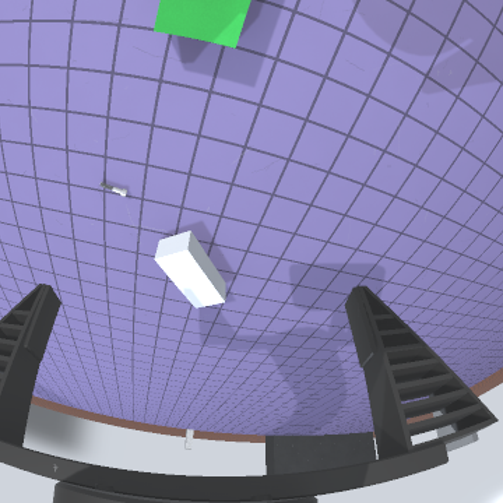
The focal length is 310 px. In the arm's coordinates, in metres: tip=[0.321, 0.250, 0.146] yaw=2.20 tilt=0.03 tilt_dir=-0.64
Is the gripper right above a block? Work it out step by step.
Block: at (190, 270)
Spot straight below the gripper: (214, 157)
Error right in the picture: about -0.016 m
Error up in the picture: about -0.073 m
Picture right, in the arm's axes = (cos(yaw), sin(yaw)) = (cos(2.20), sin(2.20)) = (-0.589, 0.808)
Picture up, in the arm's axes = (-sin(yaw), cos(yaw)) = (-0.808, -0.589)
Move = error right * picture right + error up * picture up = -0.016 * (-0.589, 0.808) + (-0.073) * (-0.808, -0.589) = (0.068, 0.030) m
New position = tip + move = (0.321, 0.250) + (0.068, 0.030) = (0.389, 0.280) m
Length of the move = sqrt(0.068^2 + 0.030^2) = 0.074 m
Lined up (within 0.02 m)? 0.074 >= 0.02, so no
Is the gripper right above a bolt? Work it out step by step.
Bolt: at (113, 189)
Spot straight below the gripper: (214, 157)
Error right in the picture: about -0.061 m
Error up in the picture: about -0.017 m
Picture right, in the arm's axes = (cos(yaw), sin(yaw)) = (cos(2.20), sin(2.20)) = (-0.589, 0.808)
Picture up, in the arm's axes = (-sin(yaw), cos(yaw)) = (-0.808, -0.589)
Move = error right * picture right + error up * picture up = -0.061 * (-0.589, 0.808) + (-0.017) * (-0.808, -0.589) = (0.050, -0.039) m
New position = tip + move = (0.321, 0.250) + (0.050, -0.039) = (0.371, 0.211) m
Length of the move = sqrt(0.050^2 + (-0.039)^2) = 0.063 m
Lined up (within 0.02 m)? 0.063 >= 0.02, so no
